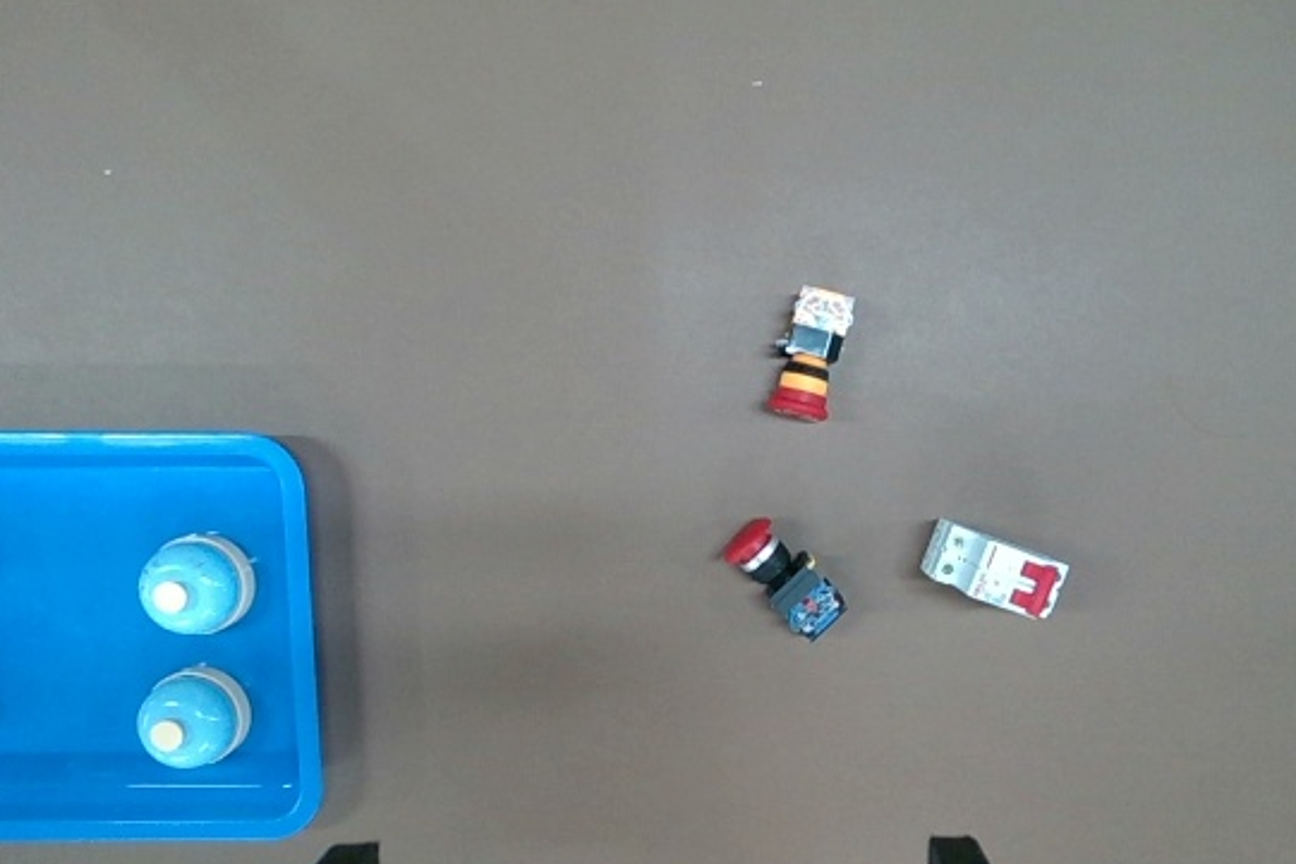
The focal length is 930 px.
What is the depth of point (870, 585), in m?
0.607
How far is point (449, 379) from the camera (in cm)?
58.8
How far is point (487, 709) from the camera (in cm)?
61.7
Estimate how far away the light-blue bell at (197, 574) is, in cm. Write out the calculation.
Actual size ≈ 6.1 cm
Opposite edges: (197, 534), (197, 633)
Apparent size = 633 − 534 = 99 px
Distance from the camera = focal length × actual size ÷ apparent size = 930 × 6.1 ÷ 99 = 57.3 cm
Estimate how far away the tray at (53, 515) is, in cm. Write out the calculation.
Actual size ≈ 26.3 cm
Opposite edges: (134, 434), (134, 838)
Apparent size = 838 − 434 = 404 px
Distance from the camera = focal length × actual size ÷ apparent size = 930 × 26.3 ÷ 404 = 60.5 cm
